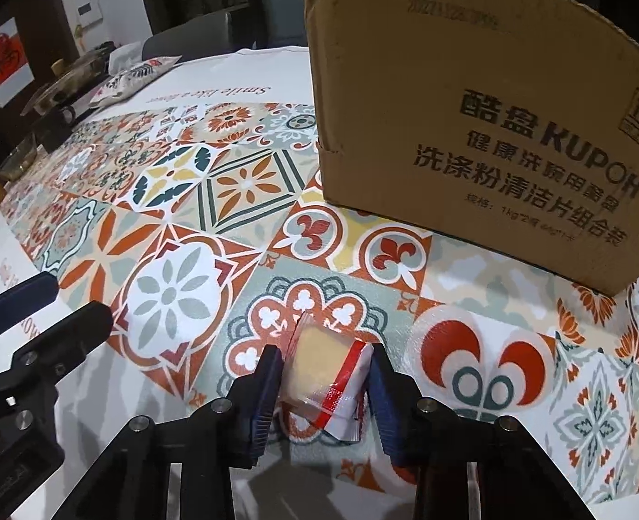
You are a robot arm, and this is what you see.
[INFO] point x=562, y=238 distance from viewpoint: 11.5 centimetres.
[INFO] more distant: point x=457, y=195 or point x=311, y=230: Point x=311, y=230.
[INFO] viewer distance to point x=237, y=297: 15.0 centimetres.
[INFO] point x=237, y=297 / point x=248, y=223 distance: 5.4 centimetres.
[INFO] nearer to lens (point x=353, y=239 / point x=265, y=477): Point x=265, y=477.
